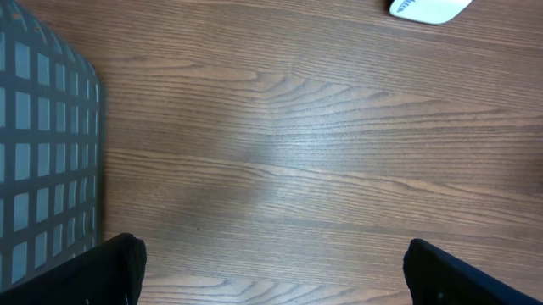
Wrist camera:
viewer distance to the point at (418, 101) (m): 0.39
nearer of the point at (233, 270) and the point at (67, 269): point at (67, 269)
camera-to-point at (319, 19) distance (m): 0.38
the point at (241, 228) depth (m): 0.37
